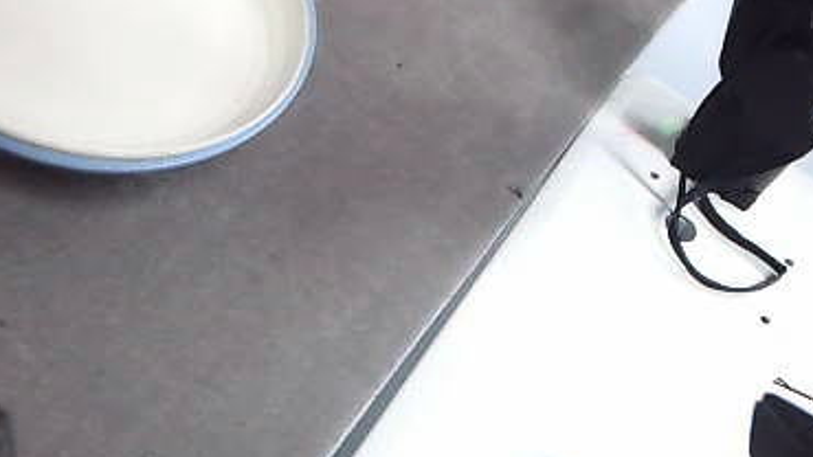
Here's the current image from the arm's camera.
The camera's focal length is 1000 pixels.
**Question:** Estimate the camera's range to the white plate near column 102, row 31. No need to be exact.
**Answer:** approximately 52 cm

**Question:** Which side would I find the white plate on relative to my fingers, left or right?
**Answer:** left

